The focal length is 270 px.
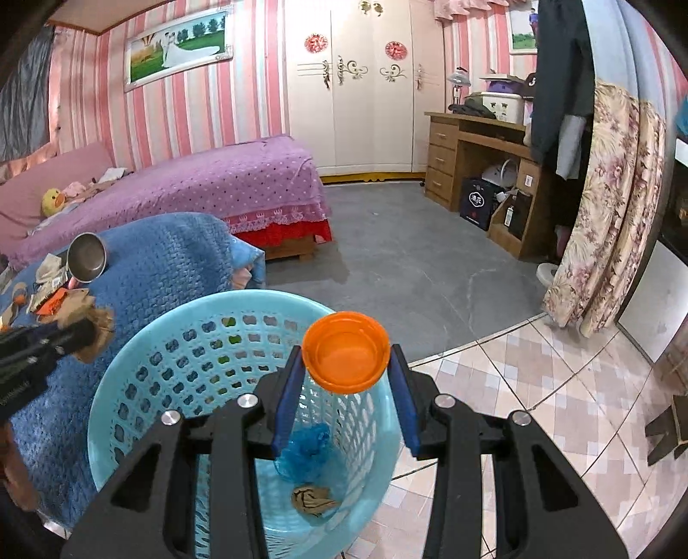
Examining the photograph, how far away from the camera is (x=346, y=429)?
0.255m

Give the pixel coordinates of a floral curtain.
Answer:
[611, 207]

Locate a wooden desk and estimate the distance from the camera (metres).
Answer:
(473, 150), 1.566 metres

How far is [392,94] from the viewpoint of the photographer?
6.664 feet

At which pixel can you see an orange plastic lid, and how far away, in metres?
(345, 356), 0.118 metres

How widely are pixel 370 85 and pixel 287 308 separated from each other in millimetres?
2521

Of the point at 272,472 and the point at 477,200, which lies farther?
the point at 477,200

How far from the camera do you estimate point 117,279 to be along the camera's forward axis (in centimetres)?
27.1

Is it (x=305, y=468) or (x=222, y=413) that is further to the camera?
(x=305, y=468)

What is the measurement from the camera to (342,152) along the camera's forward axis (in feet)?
7.476

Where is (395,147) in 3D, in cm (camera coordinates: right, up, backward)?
(49.9, 133.5, -234.7)

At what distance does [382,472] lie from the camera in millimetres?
117

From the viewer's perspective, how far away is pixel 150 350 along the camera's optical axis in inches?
7.99

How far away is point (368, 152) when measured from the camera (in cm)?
232.9

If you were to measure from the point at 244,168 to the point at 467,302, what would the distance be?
105.2 centimetres

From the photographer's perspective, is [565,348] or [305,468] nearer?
[305,468]

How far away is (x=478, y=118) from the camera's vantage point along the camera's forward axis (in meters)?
1.277

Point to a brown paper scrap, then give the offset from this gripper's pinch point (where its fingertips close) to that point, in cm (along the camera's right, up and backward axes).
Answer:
(311,500), offset (-4.1, -22.4, -10.6)

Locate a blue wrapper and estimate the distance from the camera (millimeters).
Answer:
(307,447), 286 millimeters

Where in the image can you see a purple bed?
(207, 181)

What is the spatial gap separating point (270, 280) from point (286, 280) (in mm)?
76

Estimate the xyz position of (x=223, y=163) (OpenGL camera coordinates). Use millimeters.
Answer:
(-580, 570, -1081)

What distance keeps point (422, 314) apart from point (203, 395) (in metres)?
0.833
